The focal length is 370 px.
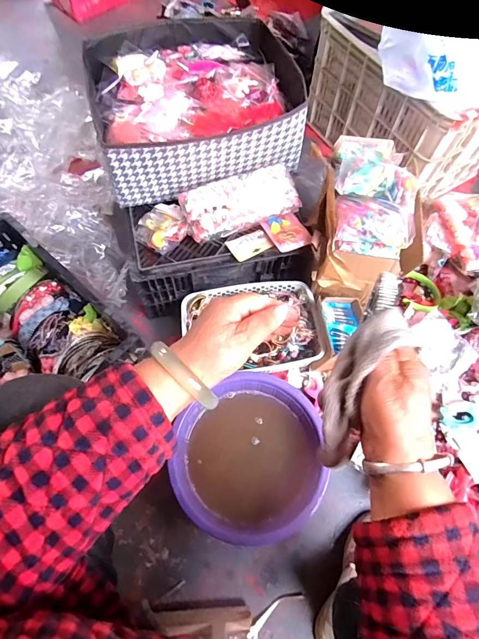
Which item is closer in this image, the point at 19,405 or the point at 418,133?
the point at 19,405

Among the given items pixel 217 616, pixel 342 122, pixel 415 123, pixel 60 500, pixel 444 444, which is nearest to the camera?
pixel 60 500

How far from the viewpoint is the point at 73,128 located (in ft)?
3.038

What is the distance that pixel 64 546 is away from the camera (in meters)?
0.263

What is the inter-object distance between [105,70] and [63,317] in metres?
0.521

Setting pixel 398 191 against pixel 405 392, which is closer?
pixel 405 392

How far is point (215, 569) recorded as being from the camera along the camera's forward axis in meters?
0.692

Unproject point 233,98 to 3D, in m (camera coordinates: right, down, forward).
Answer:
(-0.012, -0.430, 0.711)

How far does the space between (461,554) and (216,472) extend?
869mm

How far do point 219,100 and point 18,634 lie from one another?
2.668ft

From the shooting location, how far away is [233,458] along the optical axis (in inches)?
40.81

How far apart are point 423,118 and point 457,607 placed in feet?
3.140

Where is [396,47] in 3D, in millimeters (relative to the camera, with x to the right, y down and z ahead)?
(334, -579, 780)

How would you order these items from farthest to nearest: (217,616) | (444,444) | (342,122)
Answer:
(342,122)
(444,444)
(217,616)

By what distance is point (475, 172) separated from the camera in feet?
3.680

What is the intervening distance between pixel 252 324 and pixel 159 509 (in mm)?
597

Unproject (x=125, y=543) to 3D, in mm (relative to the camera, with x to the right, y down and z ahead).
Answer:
(-217, 427, 699)

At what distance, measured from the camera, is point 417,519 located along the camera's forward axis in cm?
24.9

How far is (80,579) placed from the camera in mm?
335

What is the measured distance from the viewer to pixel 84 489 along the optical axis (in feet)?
0.858

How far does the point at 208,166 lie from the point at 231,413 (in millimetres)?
654

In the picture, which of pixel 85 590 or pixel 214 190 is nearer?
pixel 85 590

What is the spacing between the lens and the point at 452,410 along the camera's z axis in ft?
2.613
